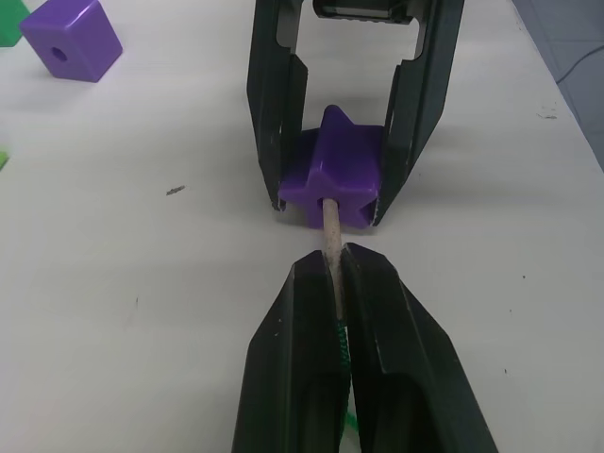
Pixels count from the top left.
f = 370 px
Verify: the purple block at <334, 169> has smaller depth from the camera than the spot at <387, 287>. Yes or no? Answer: no
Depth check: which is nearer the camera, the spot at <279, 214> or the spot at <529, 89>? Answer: the spot at <279, 214>
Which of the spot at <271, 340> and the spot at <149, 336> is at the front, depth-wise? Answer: the spot at <271, 340>
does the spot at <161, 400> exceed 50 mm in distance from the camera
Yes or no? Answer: yes
